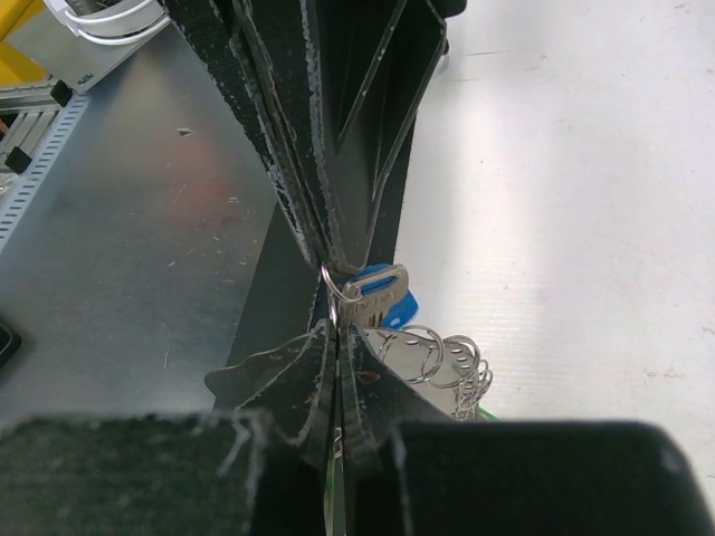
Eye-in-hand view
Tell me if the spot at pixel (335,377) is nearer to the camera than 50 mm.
no
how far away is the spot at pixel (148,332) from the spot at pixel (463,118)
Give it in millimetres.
366 mm
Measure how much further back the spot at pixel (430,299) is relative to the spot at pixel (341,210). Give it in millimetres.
260 mm
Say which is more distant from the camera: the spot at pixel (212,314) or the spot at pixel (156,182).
the spot at pixel (156,182)
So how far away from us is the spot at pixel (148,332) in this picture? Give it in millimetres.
439 mm
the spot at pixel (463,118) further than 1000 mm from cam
no
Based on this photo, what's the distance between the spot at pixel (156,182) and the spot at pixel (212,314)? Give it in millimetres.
199 mm
